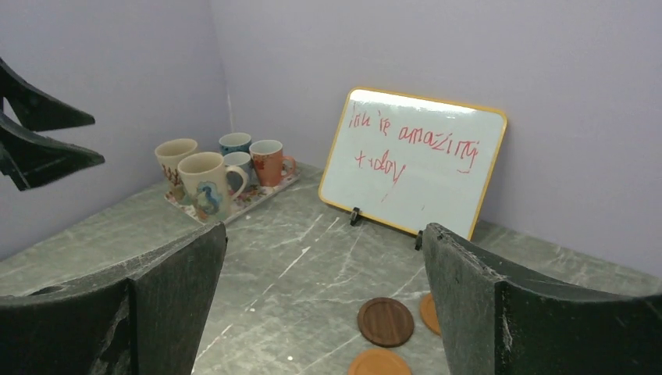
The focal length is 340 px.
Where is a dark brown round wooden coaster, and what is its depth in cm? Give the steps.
Pixel: (385, 319)
Edge pixels: (357, 322), (413, 322)
Size in the image = 413 - 357 = 56 px
Physical size: about 8.9 cm
Distance from the camera = focal length * physical size / size in the image = 340 * 8.9 / 56 = 54.0 cm
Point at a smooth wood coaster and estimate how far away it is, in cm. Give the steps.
Pixel: (378, 361)
Edge pixels: (353, 361), (404, 361)
Size in the image = 404 - 353 = 51 px
Physical size: about 7.4 cm
Distance from the camera = focal length * physical size / size in the image = 340 * 7.4 / 51 = 49.3 cm
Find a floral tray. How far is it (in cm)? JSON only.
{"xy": [258, 193], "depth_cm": 85.9}
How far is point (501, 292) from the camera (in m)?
0.076
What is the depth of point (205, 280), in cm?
12.6
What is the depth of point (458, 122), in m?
0.679
